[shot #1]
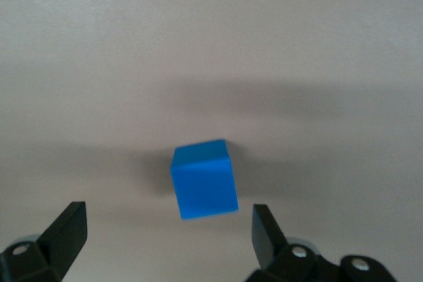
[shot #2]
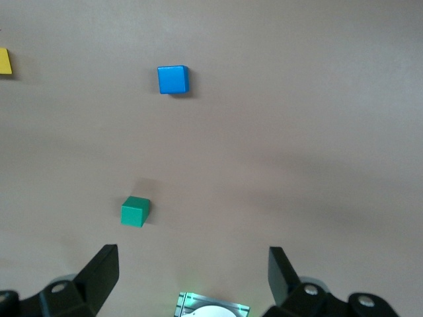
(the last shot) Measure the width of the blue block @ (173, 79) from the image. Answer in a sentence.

A gripper closing on the blue block @ (173, 79) needs an opening of about 5.9 centimetres.

